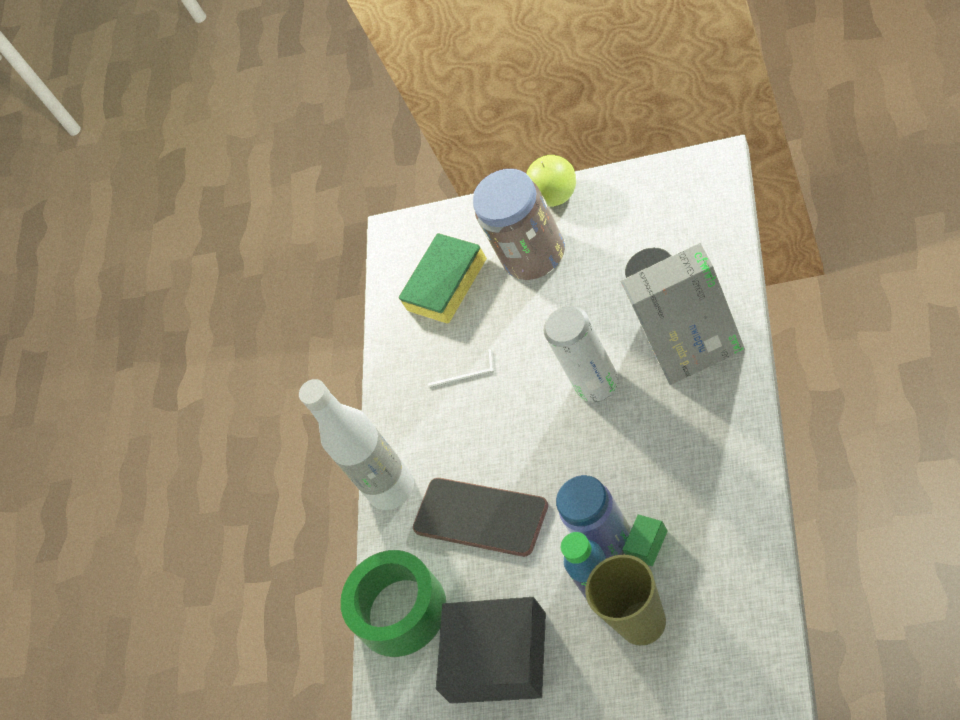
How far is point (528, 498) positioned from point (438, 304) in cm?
29.4

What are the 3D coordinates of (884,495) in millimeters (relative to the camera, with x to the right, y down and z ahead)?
(640, 214, 2663)

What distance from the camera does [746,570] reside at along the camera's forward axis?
1.788 m

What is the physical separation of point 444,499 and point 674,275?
0.384 metres

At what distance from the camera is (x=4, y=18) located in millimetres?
4029

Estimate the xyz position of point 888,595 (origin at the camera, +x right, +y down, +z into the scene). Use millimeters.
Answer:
(625, 360, 2576)

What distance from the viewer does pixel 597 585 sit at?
174.8cm

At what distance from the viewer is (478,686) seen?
5.806ft

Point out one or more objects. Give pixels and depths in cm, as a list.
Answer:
- sponge [442, 277]: 208.8 cm

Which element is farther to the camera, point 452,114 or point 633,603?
point 452,114

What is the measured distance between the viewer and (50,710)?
2970 millimetres

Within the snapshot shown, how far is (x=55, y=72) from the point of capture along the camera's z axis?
12.678ft

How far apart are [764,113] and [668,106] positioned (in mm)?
148

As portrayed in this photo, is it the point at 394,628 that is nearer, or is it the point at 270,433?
the point at 394,628

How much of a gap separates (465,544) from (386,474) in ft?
0.394

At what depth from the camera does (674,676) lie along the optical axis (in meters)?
1.754

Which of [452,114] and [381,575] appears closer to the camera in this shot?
[381,575]

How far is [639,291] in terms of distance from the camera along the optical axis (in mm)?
1803
